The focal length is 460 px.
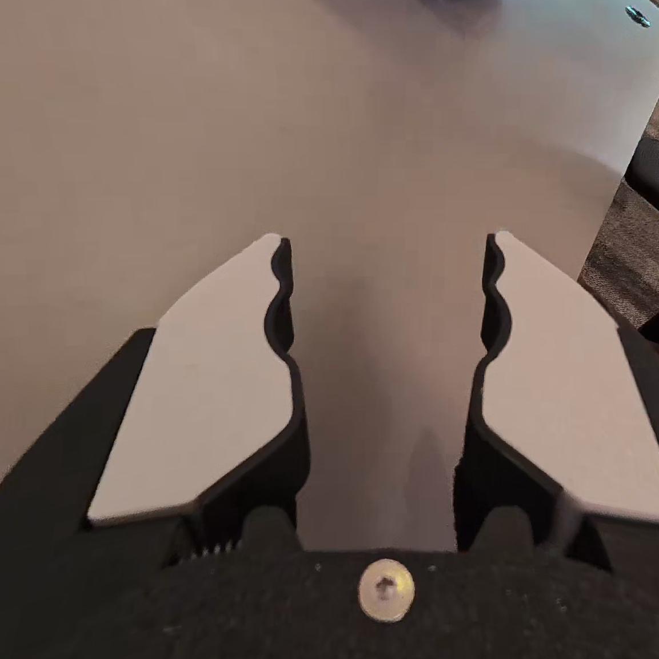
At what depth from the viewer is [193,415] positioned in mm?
79

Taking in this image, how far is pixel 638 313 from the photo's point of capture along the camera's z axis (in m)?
1.236

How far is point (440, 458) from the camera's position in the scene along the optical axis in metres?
0.196

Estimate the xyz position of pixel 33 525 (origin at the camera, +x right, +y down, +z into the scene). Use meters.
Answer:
(-0.036, 0.024, 0.068)

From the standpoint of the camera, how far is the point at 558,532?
65 millimetres

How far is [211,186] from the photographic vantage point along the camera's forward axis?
21.4 centimetres

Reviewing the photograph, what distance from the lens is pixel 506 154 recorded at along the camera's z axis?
283 mm

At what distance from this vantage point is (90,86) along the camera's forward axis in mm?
216

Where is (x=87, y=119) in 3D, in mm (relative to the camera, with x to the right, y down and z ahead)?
(-104, -95, 209)

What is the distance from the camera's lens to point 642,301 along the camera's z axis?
49.45 inches

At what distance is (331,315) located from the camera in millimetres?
206

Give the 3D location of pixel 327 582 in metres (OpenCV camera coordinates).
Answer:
(0.001, 0.026, 0.054)
